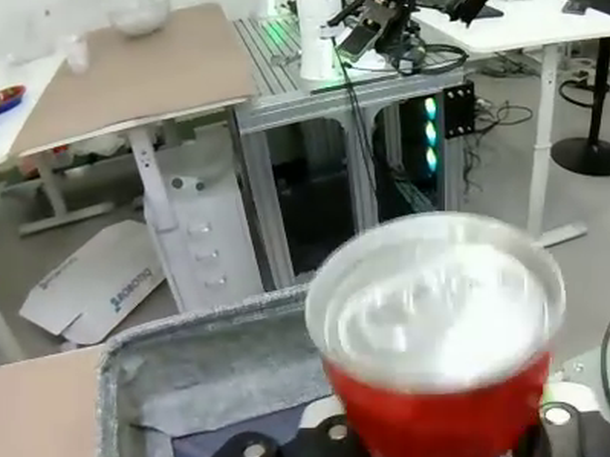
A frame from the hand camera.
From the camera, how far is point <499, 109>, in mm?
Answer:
roughly 2736 millimeters
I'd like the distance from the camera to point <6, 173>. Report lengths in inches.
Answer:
roughly 101.7 inches
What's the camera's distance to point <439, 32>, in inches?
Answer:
roughly 57.9 inches
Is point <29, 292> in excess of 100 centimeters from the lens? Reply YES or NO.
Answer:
YES
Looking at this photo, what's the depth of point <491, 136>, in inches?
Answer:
roughly 99.2 inches
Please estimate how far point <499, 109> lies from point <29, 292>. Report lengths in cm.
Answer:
roughly 236.9 centimeters
